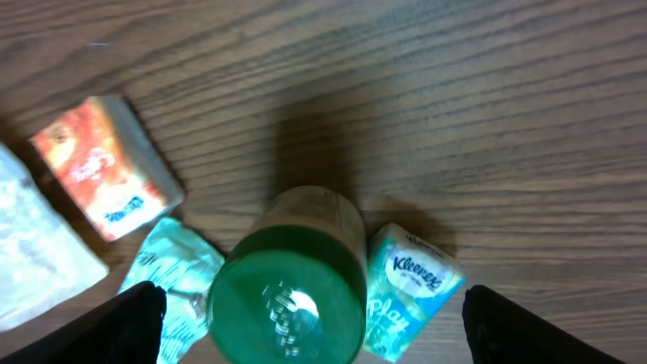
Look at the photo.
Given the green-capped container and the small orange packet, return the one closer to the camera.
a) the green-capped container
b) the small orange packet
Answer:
a
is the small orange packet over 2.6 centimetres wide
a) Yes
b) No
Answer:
a
